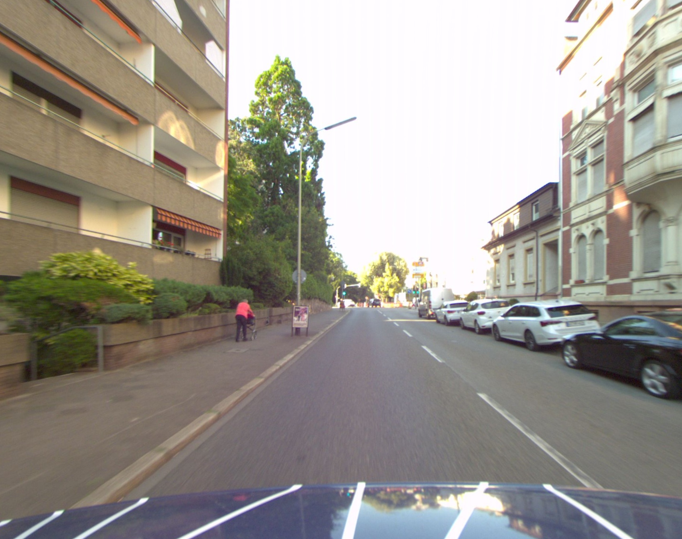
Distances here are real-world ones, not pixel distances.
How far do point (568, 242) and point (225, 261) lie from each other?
1648 cm

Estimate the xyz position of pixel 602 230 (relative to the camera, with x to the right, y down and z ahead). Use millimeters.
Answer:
(11193, -1622, 14983)

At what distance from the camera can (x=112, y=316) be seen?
719 cm

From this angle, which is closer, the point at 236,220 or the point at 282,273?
the point at 282,273

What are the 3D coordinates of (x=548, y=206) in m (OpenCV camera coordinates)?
(11.88, -3.49, 20.28)

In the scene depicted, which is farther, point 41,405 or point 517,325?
point 517,325

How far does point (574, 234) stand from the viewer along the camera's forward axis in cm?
1714

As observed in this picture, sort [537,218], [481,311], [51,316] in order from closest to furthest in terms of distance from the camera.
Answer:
[51,316], [481,311], [537,218]

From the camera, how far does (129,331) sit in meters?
7.78

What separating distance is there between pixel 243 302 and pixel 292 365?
20.8ft

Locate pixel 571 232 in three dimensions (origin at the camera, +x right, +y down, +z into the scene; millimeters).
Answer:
(11361, -1776, 17348)

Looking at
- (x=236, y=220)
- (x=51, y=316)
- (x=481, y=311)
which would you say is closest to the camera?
(x=51, y=316)

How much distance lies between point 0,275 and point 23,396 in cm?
395

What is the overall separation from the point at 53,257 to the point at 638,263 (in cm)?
1819

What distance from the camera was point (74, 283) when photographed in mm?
7819

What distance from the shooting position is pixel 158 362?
28.7ft

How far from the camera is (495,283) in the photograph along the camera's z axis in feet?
91.0

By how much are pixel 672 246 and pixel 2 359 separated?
1626 cm

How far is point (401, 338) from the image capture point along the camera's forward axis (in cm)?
1428

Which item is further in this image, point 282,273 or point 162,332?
point 282,273

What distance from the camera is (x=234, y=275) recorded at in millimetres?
16304

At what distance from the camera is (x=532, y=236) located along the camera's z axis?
21.6 m

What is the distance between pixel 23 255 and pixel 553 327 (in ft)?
43.5
